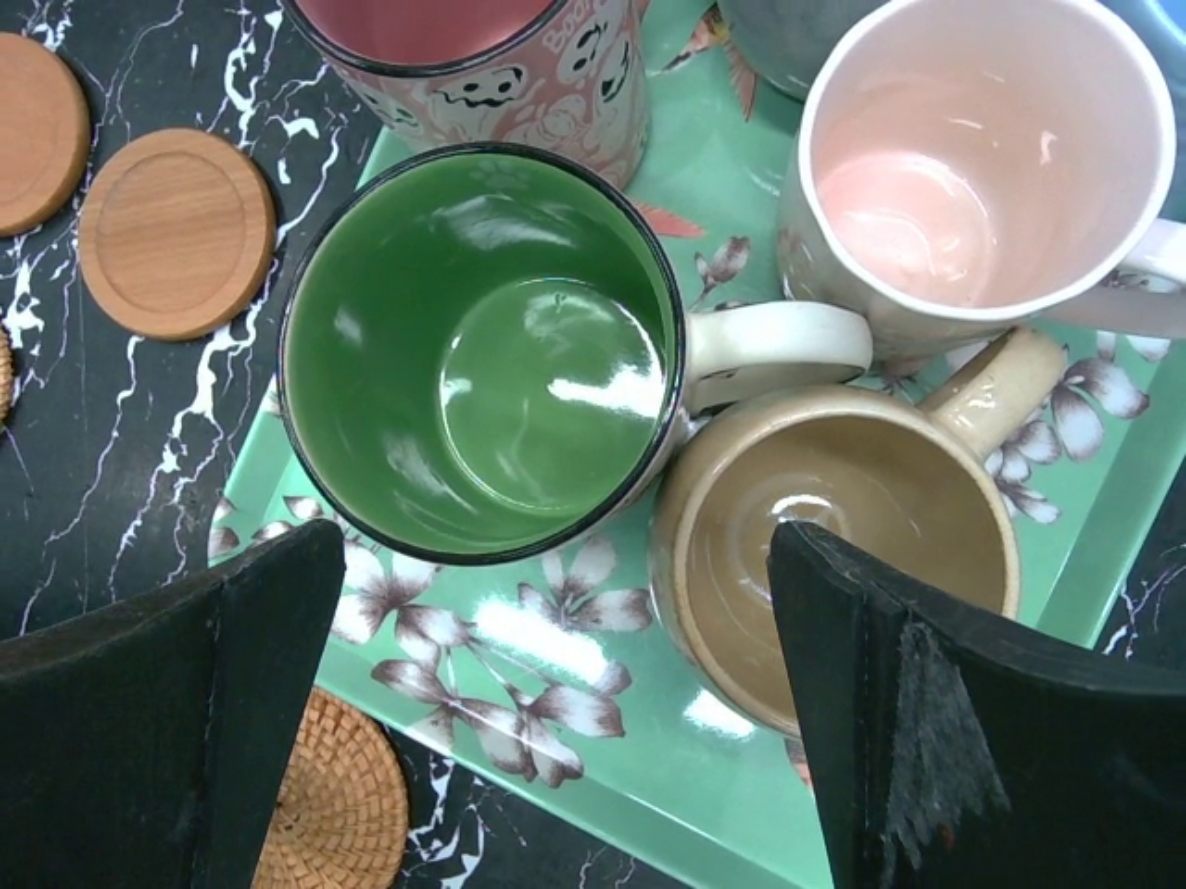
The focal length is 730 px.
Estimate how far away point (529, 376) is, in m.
0.27
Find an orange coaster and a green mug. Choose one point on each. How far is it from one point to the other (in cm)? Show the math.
Orange coaster: pixel (178, 217), depth ~ 30.6 cm
Green mug: pixel (495, 365), depth ~ 27.5 cm
Offset across the image ~ 15.4 cm
Depth offset = 30.6 - 27.5 = 3.1 cm
Total distance = sqrt(offset across the image**2 + depth offset**2) = sqrt(15.4**2 + 3.1**2) = 15.7 cm
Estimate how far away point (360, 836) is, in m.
0.29
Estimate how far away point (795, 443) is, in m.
0.23
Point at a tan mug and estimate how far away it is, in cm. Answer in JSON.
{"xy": [883, 471], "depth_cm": 21.9}
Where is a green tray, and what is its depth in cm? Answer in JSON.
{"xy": [532, 667], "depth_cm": 28.0}
